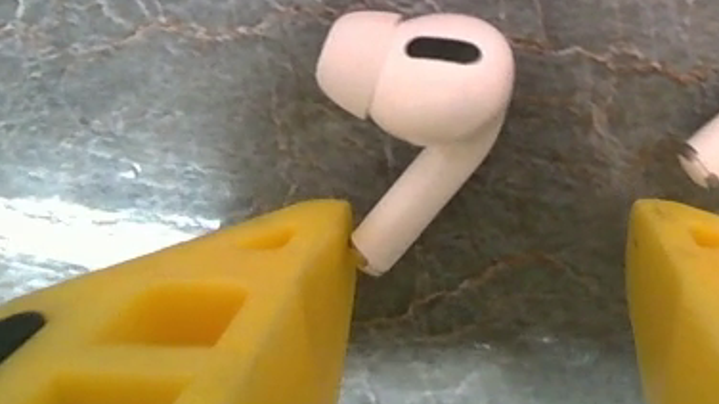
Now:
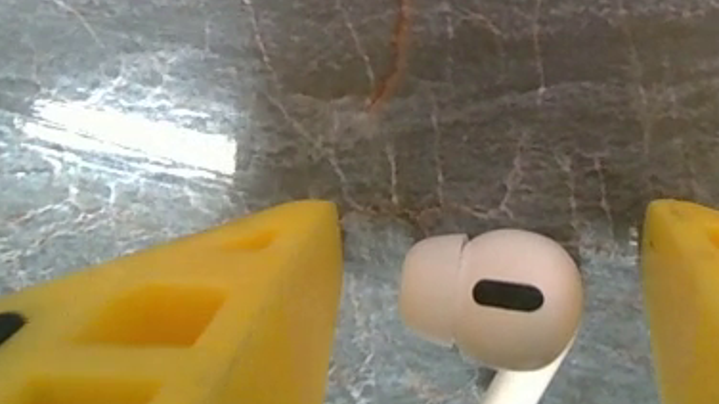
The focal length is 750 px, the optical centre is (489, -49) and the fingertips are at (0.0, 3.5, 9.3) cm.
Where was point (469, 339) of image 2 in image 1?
[393, 104]
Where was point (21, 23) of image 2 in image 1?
out of view
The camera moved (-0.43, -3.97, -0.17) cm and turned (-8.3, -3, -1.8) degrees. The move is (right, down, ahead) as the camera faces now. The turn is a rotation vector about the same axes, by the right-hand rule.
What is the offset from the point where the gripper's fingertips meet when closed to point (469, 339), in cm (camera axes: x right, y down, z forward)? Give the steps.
In image 1: (393, 104)
Lens distortion: small
Without the rotation = (393, 104) rotated by (8.3, 3, 1.8) degrees = (431, -10)
Shift in y = -10 − 339 = -349 px
Pixels from centre = -10 − (-49) = 39 px
Depth = (focal length × move down − pixels from centre × move ahead) ÷ shift = (750 × (-3.97) − 39 × (-0.17)) ÷ (-349) = (-2977.5 − (-6.63)) ÷ (-349) = -2970.87 ÷ (-349) = 8.5 cm
Right of the camera = (x − centre x) × depth ÷ focal length = (469 − 489) × 8.5 ÷ 750 = -0.2 cm
Down from the camera = (y − centre y) × depth ÷ focal length = (339 − (-49)) × 8.5 ÷ 750 = 4.4 cm
From the fingertips = (right, down, depth) − fingertips = (-0.2, 4.4, 8.5) − (0.0, 3.5, 9.3) = (-0.2, 0.9, -0.8) cm
Between the fingers? yes
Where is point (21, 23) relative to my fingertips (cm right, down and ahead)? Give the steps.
In image 1: out of view, so can't triangulate
Depth by eye ≈ 9.0 cm
Right of the camera = (x − centre x) × depth ÷ focal length = (21 − 489) × 9.0 ÷ 750 = -5.6 cm
Down from the camera = (y − centre y) × depth ÷ focal length = (23 − (-49)) × 9.0 ÷ 750 = 0.9 cm
From the fingertips = (right, down, depth) − fingertips = (-5.6, 0.9, 9.0) − (0.0, 3.5, 9.3) = (-5.6, -2.6, -0.3) cm
Between the fingers? no
